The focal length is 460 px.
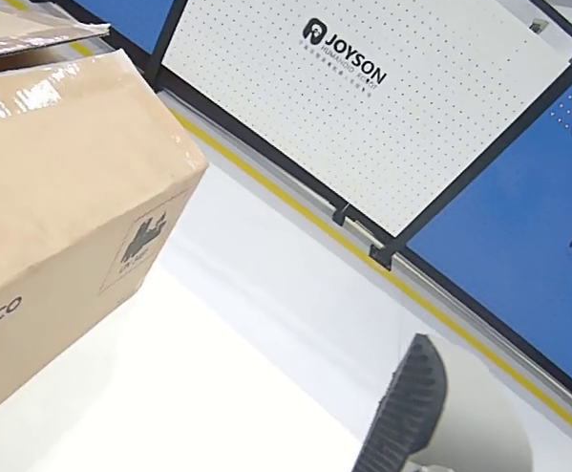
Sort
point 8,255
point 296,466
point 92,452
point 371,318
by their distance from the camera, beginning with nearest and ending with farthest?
point 8,255, point 92,452, point 296,466, point 371,318

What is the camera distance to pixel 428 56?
2.18 metres

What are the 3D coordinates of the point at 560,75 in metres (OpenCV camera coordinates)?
(1.048, -0.603, 2.116)

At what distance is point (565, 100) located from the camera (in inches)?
84.29

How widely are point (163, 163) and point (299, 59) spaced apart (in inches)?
81.60

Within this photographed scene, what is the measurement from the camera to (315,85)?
2317 millimetres

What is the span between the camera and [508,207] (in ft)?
7.66

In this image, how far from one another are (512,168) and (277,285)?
124.3 centimetres

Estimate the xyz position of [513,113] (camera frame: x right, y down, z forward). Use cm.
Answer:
(91.1, -47.9, 219.5)

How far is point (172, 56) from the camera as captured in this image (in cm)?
238.9

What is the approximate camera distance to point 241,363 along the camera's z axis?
486 millimetres

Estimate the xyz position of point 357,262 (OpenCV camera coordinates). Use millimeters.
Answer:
(304, 153, 2245)

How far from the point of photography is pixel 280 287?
1708mm

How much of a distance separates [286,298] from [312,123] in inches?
40.81

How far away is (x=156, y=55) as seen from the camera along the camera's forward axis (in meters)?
2.31

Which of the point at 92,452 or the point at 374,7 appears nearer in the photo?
the point at 92,452

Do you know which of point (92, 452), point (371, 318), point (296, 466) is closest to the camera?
point (92, 452)

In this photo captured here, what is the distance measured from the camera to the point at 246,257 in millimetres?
1721

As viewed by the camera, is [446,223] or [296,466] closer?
[296,466]

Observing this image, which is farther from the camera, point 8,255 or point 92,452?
point 92,452

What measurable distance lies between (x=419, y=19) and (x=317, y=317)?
4.309ft

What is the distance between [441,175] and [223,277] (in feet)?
4.17

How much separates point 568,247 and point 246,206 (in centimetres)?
148.2
